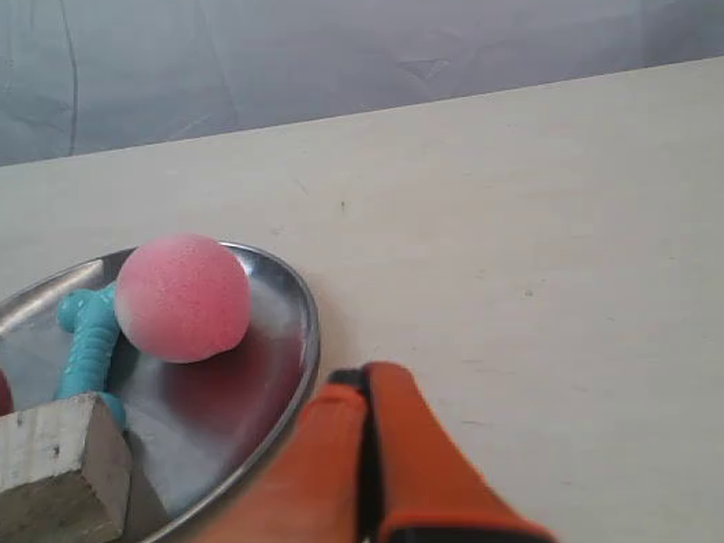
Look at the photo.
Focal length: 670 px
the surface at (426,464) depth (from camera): 8.5cm
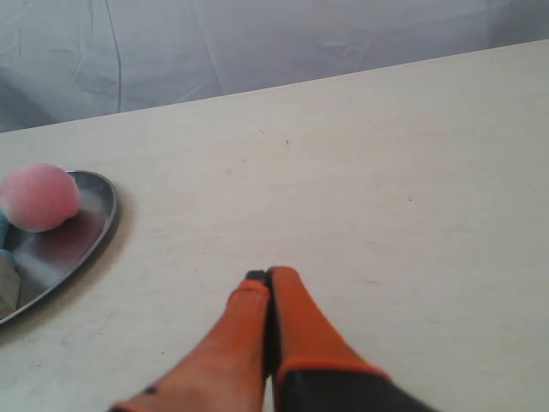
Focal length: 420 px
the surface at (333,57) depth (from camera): 72.0cm
